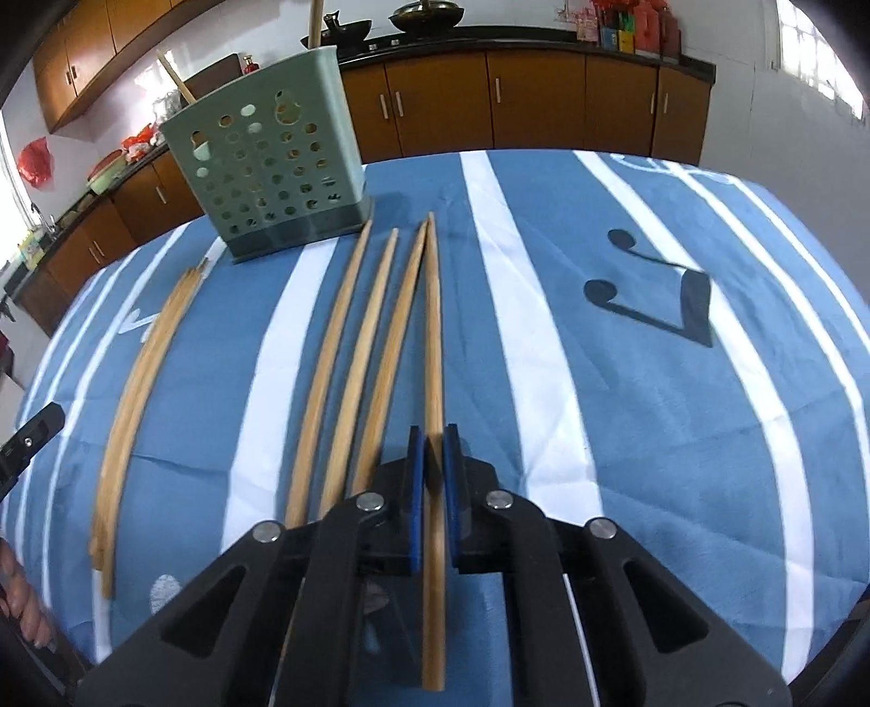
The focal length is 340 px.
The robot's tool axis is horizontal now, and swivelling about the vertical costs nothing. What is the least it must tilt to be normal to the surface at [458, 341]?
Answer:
Roughly 90°
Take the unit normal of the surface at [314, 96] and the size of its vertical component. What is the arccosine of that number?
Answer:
Roughly 85°
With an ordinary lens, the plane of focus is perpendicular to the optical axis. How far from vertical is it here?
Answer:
Roughly 52°
